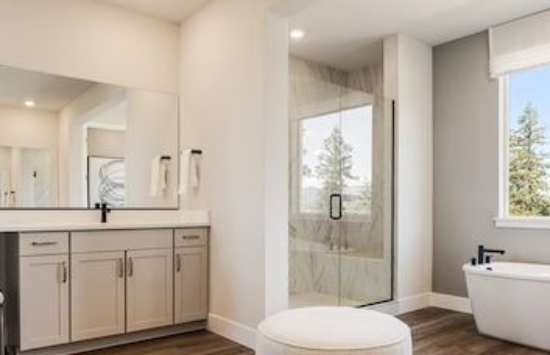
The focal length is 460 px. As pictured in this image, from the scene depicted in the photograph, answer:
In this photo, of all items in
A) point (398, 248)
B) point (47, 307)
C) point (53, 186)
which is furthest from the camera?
point (398, 248)

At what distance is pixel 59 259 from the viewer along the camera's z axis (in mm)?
3105

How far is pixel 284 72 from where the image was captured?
3383 millimetres

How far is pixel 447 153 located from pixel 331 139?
50.9 inches

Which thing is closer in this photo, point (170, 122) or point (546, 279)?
point (546, 279)

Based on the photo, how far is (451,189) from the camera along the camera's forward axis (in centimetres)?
458

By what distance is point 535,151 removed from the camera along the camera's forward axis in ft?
13.6

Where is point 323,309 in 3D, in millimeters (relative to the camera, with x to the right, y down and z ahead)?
(300, 810, 2748)

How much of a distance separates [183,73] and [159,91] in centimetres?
26

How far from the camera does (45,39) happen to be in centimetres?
365

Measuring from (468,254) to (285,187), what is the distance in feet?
7.32

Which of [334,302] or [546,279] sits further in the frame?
[334,302]

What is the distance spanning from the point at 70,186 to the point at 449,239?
3.53 metres

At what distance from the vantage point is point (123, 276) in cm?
335

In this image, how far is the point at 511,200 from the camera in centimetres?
421

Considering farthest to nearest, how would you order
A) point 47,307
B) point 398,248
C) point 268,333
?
point 398,248, point 47,307, point 268,333

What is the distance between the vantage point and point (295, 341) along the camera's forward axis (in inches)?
89.1

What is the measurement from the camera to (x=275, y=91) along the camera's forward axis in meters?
3.30

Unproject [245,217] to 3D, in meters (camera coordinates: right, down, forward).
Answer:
(-0.21, 0.30, 3.40)

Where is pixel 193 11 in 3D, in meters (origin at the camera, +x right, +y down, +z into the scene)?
(-0.68, -1.41, 4.06)

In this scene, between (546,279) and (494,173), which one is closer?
(546,279)

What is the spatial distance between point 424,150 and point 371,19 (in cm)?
144

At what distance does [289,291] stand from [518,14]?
311 cm
